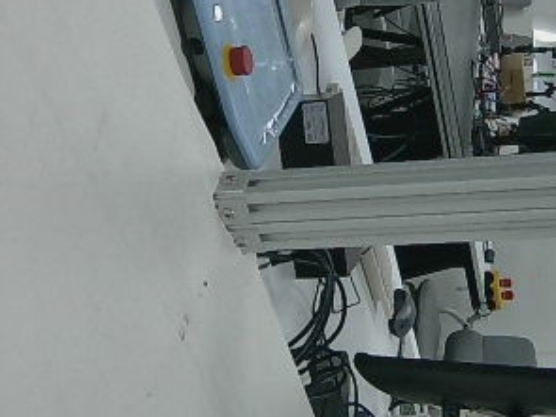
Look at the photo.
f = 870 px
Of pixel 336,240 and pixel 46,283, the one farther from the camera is pixel 336,240.
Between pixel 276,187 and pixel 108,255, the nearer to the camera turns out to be pixel 108,255.
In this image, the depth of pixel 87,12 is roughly 55.8 cm.
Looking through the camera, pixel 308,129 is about 120.8 cm away.
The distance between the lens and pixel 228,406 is 74.7 cm.
